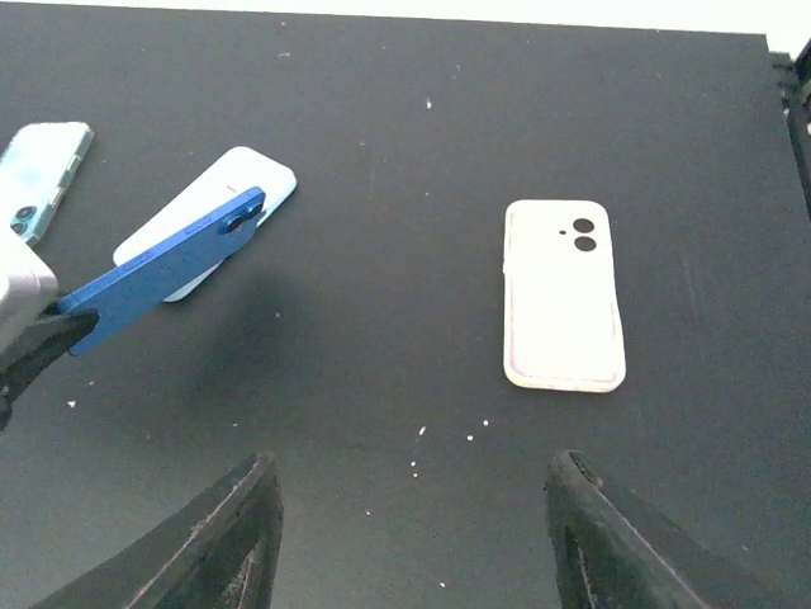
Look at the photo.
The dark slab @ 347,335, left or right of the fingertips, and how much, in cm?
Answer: Left by 4.4 cm.
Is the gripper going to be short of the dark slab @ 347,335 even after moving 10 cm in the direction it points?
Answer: Yes.
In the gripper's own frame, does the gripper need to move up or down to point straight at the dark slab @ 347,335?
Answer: Down.
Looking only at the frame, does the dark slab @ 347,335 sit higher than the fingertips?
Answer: Yes.
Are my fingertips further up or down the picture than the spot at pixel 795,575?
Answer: Up.
